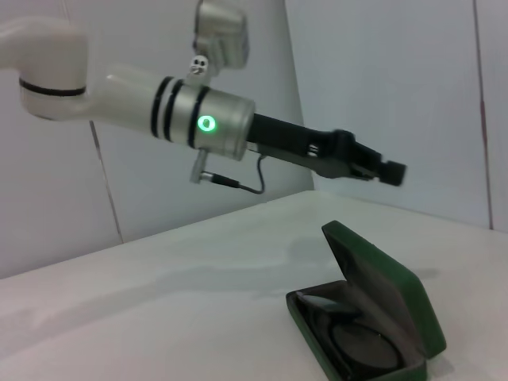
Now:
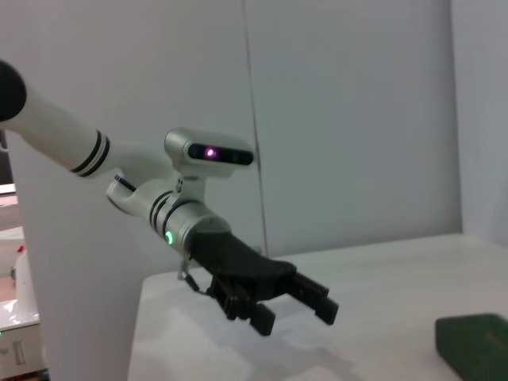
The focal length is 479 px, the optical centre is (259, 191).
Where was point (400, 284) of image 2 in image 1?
[258, 247]
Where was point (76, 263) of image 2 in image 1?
out of view
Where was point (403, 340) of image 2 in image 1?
[256, 306]
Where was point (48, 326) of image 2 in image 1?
out of view
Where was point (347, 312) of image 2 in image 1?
[203, 287]
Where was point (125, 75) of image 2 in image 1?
out of view
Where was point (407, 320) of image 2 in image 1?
[262, 284]
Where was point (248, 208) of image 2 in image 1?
[93, 193]
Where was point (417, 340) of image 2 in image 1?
[270, 303]
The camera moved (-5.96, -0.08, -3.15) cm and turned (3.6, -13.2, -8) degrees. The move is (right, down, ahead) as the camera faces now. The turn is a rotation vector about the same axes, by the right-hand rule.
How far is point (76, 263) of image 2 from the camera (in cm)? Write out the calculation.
Same point in image 1: out of view, so can't triangulate
Depth by eye ≈ 73.2 cm
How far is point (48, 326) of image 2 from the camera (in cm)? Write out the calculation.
Same point in image 1: out of view, so can't triangulate
Depth by eye ≈ 73.4 cm
